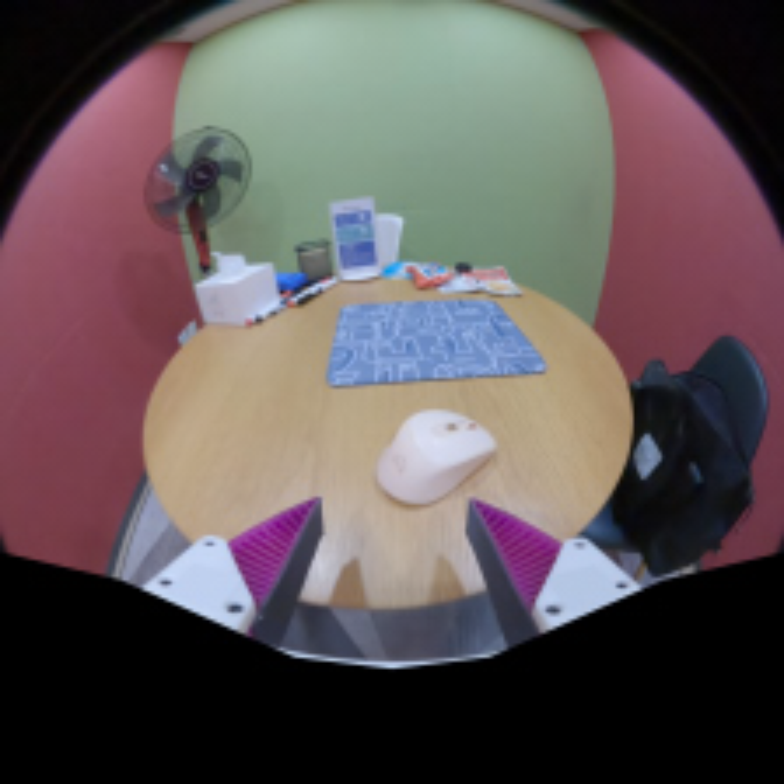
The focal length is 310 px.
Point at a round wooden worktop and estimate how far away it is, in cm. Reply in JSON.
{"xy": [246, 421], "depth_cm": 33.3}
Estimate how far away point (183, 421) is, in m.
0.33
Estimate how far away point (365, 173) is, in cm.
114.3
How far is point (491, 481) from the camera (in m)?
0.26
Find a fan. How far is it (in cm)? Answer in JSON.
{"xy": [204, 176], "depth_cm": 69.9}
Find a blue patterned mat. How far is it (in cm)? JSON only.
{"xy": [439, 341], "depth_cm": 45.0}
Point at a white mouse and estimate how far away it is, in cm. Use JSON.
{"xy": [439, 456], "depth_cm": 23.7}
